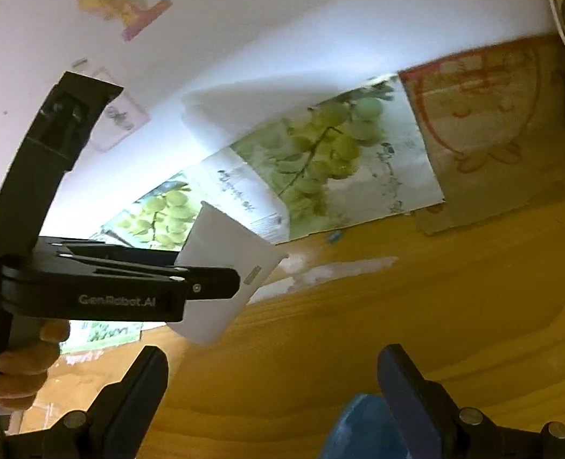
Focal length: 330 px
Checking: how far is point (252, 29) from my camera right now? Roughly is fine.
~21 cm.
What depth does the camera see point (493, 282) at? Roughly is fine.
~20 cm.
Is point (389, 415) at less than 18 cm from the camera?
Yes.
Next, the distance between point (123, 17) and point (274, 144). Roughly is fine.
~17 cm.
